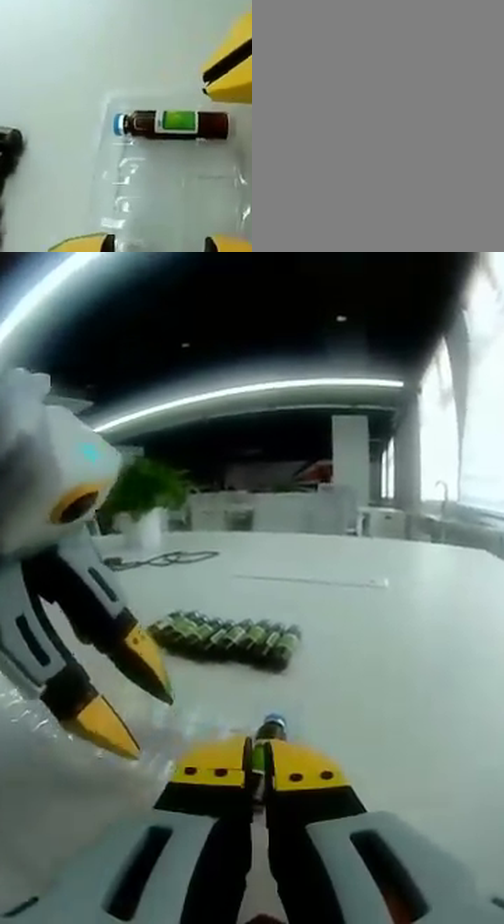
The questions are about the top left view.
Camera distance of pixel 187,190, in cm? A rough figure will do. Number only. 15
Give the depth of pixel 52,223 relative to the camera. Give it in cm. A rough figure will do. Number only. 15
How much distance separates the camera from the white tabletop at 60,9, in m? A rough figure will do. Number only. 0.29
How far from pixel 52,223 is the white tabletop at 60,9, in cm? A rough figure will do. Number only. 24
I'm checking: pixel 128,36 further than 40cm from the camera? no
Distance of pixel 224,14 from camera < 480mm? yes
